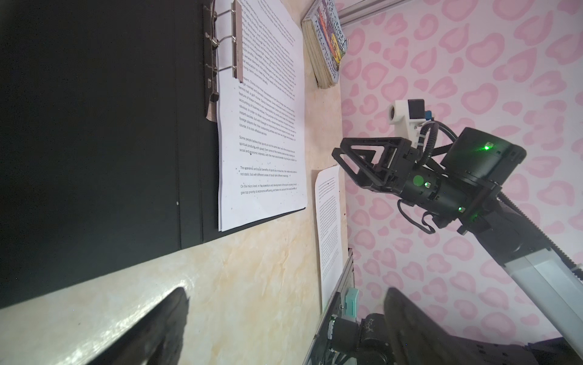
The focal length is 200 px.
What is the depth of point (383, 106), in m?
0.647
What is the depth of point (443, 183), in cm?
30.0
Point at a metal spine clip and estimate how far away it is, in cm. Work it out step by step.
Pixel: (211, 42)
Endpoints: (204, 61), (242, 60)
Size in pixels = sqrt((242 - 204)^2 + (61 - 60)^2) = 38 px
True size ≈ 3.5 cm
Distance from the camera = focal length * true size / size in pixels = 200 * 3.5 / 38 = 18.4 cm
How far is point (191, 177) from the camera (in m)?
0.172
